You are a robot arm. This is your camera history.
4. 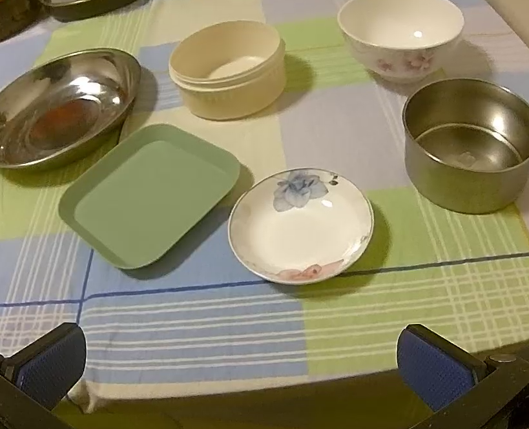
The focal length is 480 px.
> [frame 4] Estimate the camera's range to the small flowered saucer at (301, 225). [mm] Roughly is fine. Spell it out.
Three hundred sixty-seven millimetres.
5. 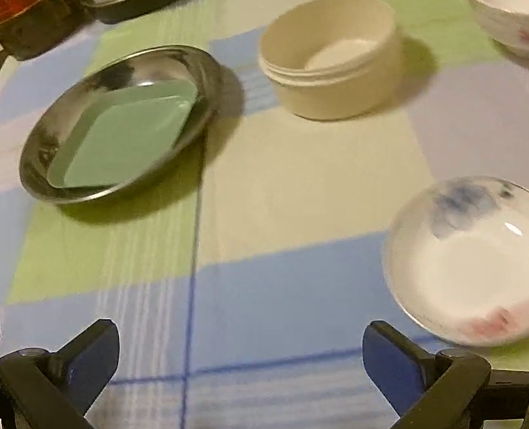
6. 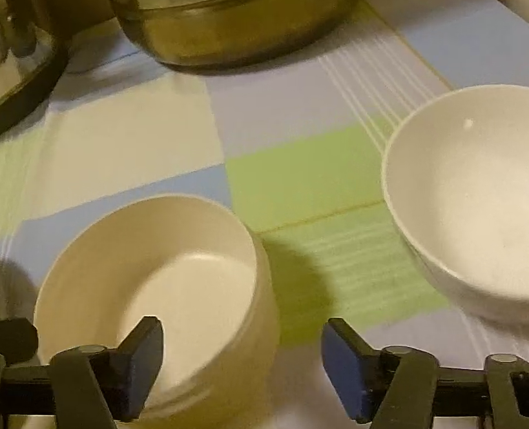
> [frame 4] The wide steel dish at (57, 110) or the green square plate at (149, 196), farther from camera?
The wide steel dish.
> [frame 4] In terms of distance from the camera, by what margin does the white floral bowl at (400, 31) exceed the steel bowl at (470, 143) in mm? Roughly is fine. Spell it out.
Seventy-seven millimetres.
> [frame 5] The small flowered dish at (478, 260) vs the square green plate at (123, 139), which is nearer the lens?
The small flowered dish.
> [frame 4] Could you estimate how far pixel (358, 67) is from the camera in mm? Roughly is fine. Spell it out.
Four hundred ninety-one millimetres.
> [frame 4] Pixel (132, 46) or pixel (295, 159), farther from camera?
Pixel (132, 46).
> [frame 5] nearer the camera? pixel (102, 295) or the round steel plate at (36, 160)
Pixel (102, 295).
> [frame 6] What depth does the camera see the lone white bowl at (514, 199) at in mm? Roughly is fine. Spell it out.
Two hundred twenty-four millimetres.
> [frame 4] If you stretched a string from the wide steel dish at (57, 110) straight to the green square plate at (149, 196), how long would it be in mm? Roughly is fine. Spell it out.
Two hundred twenty-one millimetres.
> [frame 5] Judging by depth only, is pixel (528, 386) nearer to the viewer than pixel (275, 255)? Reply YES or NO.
YES.
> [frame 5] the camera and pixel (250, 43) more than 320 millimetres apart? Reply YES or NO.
YES.
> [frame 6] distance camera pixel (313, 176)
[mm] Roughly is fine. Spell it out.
Three hundred five millimetres.
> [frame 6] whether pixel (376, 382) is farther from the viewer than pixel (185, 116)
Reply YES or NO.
NO.
